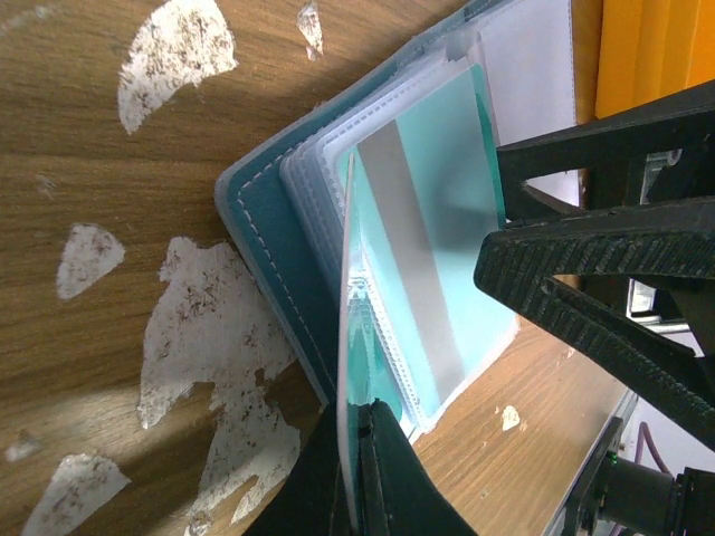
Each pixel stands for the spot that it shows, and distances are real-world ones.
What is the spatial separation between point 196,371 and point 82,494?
25 mm

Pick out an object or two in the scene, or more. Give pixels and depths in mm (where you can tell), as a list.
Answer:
- open card holder (263, 240): 83 mm
- thin sheet (346, 279)

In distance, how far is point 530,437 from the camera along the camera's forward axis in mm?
261

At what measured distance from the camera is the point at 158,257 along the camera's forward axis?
7.3 cm

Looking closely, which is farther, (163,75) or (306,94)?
(306,94)

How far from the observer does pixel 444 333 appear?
0.12 metres

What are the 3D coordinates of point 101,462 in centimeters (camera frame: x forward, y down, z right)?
(7.1, 3.1, -4.2)

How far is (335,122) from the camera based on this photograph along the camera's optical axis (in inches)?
3.45

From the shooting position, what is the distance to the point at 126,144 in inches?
2.63

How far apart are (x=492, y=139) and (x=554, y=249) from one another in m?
0.05

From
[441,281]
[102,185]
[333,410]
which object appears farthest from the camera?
[441,281]

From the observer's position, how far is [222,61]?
0.252ft

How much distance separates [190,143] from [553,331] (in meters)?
0.09

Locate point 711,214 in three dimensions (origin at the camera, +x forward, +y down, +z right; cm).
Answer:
(8.0, -1.1, 6.6)

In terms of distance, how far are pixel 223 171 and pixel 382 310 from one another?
48 millimetres

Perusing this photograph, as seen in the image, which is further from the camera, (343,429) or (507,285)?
(507,285)

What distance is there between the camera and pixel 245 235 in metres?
0.08

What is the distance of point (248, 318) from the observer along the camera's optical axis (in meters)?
0.09
